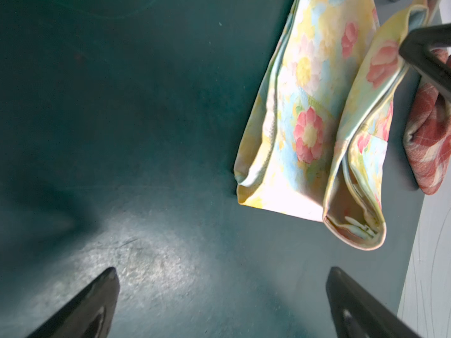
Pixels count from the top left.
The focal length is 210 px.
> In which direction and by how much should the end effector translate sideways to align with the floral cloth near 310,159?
7.9 cm to the right, roughly.
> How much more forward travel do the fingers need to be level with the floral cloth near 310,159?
About 10.9 cm along the axis.
